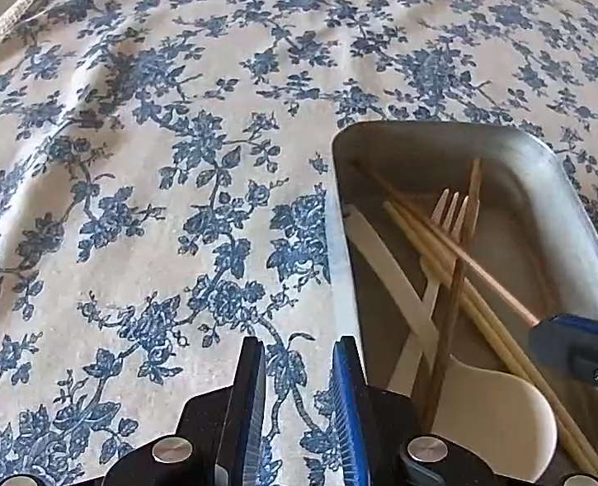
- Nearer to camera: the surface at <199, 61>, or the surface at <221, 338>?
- the surface at <221, 338>
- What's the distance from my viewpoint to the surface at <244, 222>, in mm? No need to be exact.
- 276mm
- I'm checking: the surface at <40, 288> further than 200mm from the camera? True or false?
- true
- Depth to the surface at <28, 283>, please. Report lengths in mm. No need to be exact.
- 243mm
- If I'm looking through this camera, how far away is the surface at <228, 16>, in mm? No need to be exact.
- 439mm
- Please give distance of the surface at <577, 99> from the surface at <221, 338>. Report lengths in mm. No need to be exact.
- 359mm
